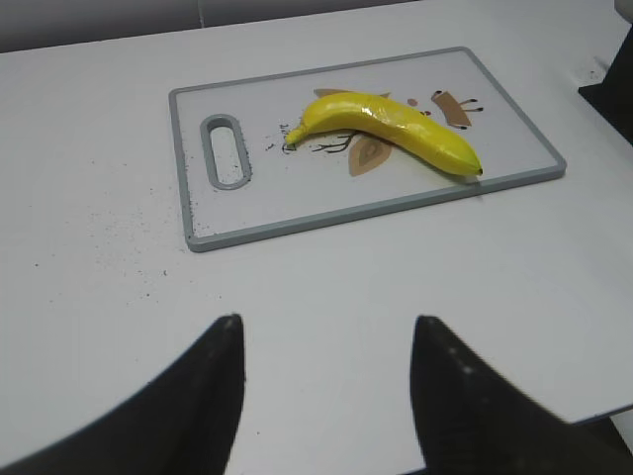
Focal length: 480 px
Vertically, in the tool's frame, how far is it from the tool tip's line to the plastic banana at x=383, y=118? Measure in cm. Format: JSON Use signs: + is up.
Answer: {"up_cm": 0.4}
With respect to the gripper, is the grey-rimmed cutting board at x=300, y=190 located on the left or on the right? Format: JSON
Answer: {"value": "left"}
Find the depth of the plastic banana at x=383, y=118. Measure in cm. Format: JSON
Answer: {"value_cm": 46.8}
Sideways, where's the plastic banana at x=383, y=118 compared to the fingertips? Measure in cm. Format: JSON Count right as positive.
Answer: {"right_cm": 5.7}
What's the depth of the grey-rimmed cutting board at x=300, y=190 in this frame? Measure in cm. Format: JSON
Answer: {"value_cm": 45.4}
